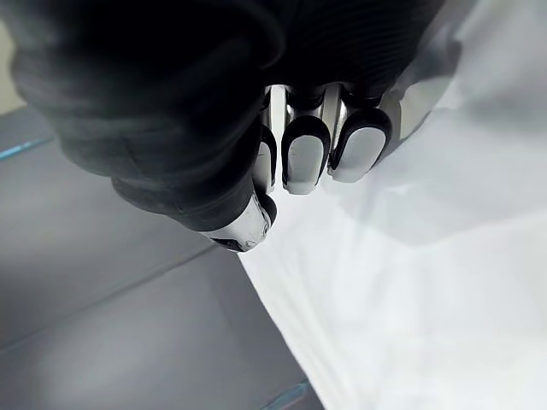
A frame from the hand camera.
Looking at this photo, what's the depth of the point at x=349, y=126 in cm?
Around 10.6 cm
Depth reading at the point at x=81, y=137 in cm?
Around 5.3 cm
please estimate depth for the point at x=131, y=143
Measure in cm.
Around 4.9 cm
Need depth of the point at x=440, y=55 from the camera. Measure in cm.
Around 9.8 cm
Would you say the point at x=540, y=84 is behind the point at x=492, y=337, depth-wise, from the camera's view? True or false?
False
How far from the camera would you say the point at x=476, y=102 is in cm?
Around 9.8 cm
